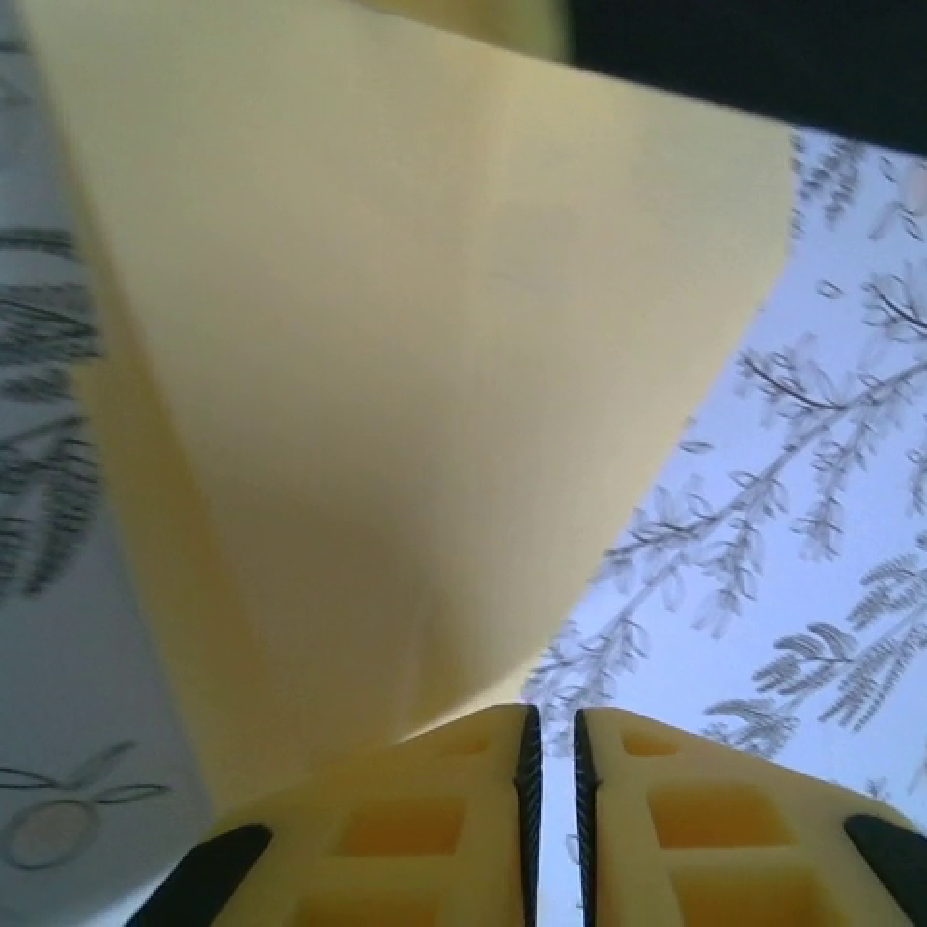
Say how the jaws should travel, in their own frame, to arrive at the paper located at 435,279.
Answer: 1.5 cm to the left, 5.2 cm up, 2.3 cm forward
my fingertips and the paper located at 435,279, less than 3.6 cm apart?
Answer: no
